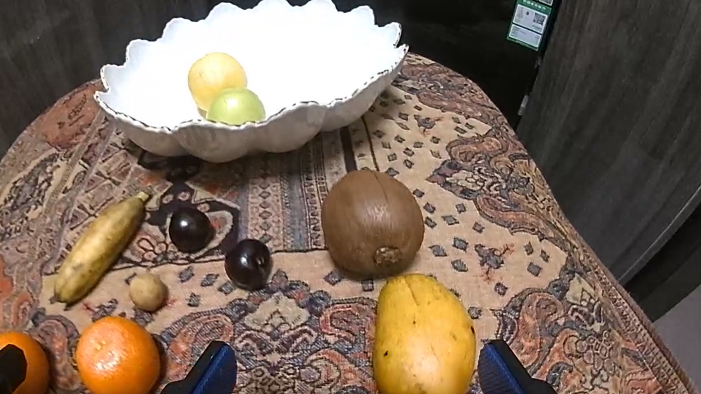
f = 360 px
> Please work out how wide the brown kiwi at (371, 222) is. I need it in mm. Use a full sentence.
For the brown kiwi at (371, 222), the width is 55 mm.
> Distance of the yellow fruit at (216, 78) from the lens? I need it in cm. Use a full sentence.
Looking through the camera, the yellow fruit at (216, 78) is about 26.2 cm away.
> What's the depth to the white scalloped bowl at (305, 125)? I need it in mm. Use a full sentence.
Looking through the camera, the white scalloped bowl at (305, 125) is about 221 mm away.
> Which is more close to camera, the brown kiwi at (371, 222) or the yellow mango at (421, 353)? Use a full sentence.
Of the brown kiwi at (371, 222) and the yellow mango at (421, 353), the one in front from the camera's view is the yellow mango.
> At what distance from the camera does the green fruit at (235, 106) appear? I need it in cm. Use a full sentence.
In this image, the depth of the green fruit at (235, 106) is roughly 24.1 cm.
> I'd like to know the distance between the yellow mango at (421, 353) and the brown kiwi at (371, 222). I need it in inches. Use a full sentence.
The yellow mango at (421, 353) and the brown kiwi at (371, 222) sit about 2.8 in from each other.
